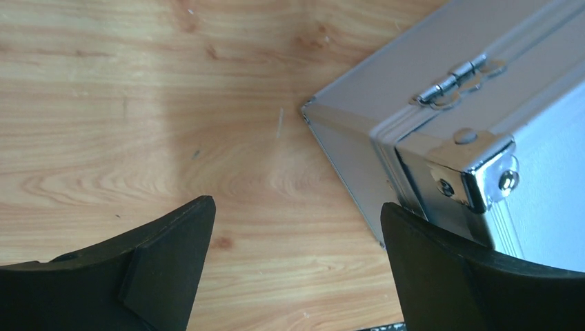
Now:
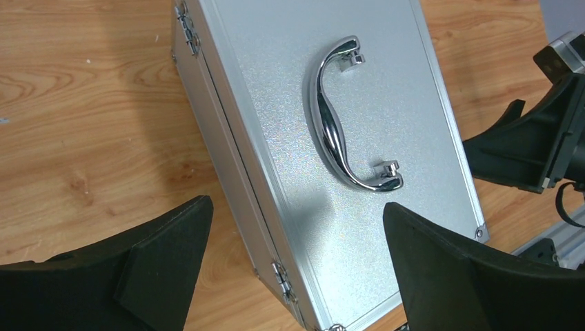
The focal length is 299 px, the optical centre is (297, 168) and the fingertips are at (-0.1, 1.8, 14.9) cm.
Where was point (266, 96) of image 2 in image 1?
out of view
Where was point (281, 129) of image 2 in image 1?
out of view
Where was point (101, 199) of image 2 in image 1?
[205, 29]
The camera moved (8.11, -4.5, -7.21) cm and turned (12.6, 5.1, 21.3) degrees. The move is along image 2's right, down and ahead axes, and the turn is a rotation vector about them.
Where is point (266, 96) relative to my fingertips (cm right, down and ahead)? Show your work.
In image 1: out of view, so can't triangulate
Depth by eye ≈ 16.4 cm
Right of the camera = (x - centre x) · depth / focal length = (266 - 297) · 16.4 / 299 = -1.7 cm
Down from the camera = (y - centre y) · depth / focal length = (96 - 168) · 16.4 / 299 = -3.9 cm
Offset = (right, down, depth) - fingertips = (-1.7, -3.9, 16.4) - (-0.1, 1.8, 14.9) = (-1.6, -5.7, 1.5) cm
Between the fingers? no
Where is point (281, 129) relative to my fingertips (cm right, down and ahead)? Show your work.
In image 1: out of view, so can't triangulate
Depth by eye ≈ 16.7 cm
Right of the camera = (x - centre x) · depth / focal length = (281 - 297) · 16.7 / 299 = -0.9 cm
Down from the camera = (y - centre y) · depth / focal length = (129 - 168) · 16.7 / 299 = -2.2 cm
Offset = (right, down, depth) - fingertips = (-0.9, -2.2, 16.7) - (-0.1, 1.8, 14.9) = (-0.8, -4.0, 1.8) cm
Between the fingers? no
